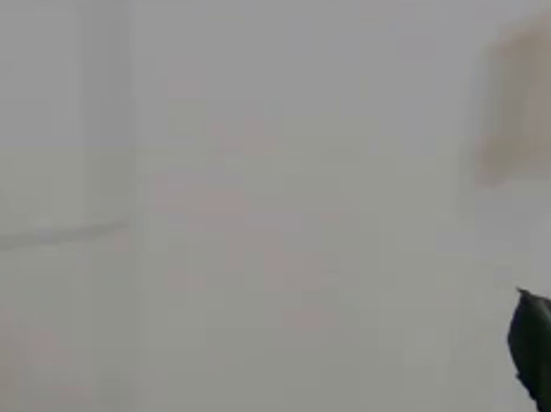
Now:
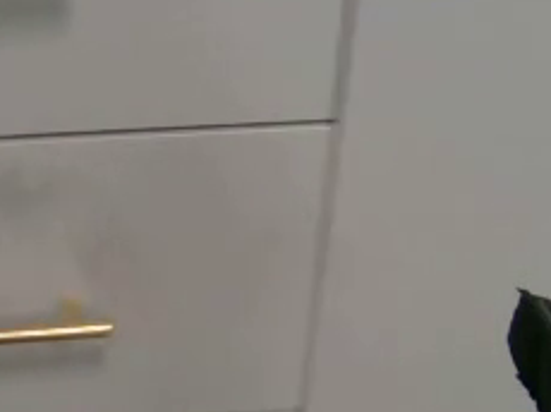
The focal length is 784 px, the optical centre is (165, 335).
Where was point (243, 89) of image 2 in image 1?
[55, 211]
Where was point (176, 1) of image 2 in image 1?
[9, 161]
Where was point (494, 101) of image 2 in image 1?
[205, 209]
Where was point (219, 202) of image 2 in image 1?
[48, 285]
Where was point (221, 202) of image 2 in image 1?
[49, 285]
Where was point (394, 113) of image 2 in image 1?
[148, 220]
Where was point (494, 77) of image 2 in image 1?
[201, 195]
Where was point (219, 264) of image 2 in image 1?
[53, 330]
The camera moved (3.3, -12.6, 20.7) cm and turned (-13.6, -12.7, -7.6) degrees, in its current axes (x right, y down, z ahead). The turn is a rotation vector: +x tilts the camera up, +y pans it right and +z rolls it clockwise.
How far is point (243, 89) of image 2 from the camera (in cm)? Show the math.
Match in image 1: (55, 211)
Lens distortion: small
Without the rotation = (55, 211) rotated by (13.6, 12.7, 7.6) degrees = (260, 7)
Disparity in y = 7 - 89 = -82 px
Pixels from centre = 7 - 335 = -328 px
Depth = (focal length * move down - pixels from centre * move ahead) / disparity = (784 * (-12.6) - (-328) * 20.7) / (-82) = (-9878.4 - (-6789.6)) / (-82) = -3088.8 / (-82) = 37.7 cm
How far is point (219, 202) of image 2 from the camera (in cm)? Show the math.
Match in image 1: (48, 285)
Lens distortion: small
Without the rotation = (48, 285) rotated by (13.6, 12.7, 7.6) degrees = (242, 88)
Disparity in y = 88 - 202 = -114 px
Pixels from centre = 88 - 335 = -247 px
Depth = (focal length * move down - pixels from centre * move ahead) / disparity = (784 * (-12.6) - (-247) * 20.7) / (-114) = (-9878.4 - (-5112.9)) / (-114) = -4765.5 / (-114) = 41.8 cm
